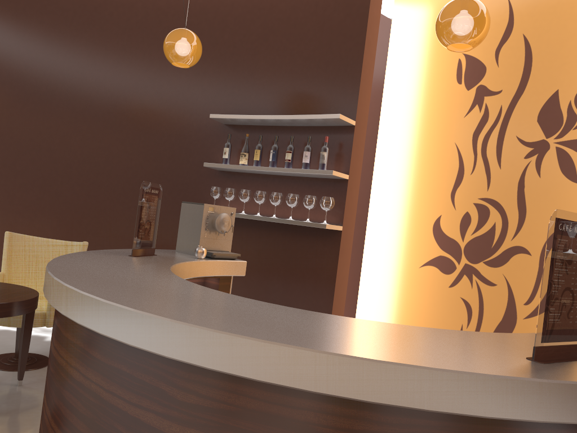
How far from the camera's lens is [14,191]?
5.26 m

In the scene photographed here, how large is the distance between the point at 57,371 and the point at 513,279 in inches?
129

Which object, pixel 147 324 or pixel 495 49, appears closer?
pixel 147 324

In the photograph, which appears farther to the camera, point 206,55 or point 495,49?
point 206,55

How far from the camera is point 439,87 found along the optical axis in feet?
14.6

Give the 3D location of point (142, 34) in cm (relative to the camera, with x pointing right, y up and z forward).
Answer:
(-149, 186, 510)

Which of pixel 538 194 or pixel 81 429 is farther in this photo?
pixel 538 194

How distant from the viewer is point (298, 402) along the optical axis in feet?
4.00

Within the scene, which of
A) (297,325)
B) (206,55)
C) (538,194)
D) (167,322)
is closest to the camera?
(167,322)

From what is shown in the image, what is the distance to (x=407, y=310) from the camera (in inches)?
176

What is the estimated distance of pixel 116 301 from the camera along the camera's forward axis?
4.73ft

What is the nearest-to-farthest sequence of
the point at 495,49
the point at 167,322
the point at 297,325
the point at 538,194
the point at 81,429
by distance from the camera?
the point at 167,322 < the point at 297,325 < the point at 81,429 < the point at 538,194 < the point at 495,49

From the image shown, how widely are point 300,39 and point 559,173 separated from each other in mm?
2411

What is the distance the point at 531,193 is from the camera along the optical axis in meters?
3.79

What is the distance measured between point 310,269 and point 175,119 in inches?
81.3

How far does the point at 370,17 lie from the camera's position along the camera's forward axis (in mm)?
4134

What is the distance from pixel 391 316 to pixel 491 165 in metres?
1.59

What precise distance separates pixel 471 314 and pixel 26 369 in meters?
3.53

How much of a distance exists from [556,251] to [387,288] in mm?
3323

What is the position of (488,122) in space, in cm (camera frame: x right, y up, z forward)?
(164, 77, 409)

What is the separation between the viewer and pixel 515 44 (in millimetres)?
3991

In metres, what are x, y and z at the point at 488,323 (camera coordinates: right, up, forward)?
(1.57, -0.84, 3.92)

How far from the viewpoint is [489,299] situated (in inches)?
155
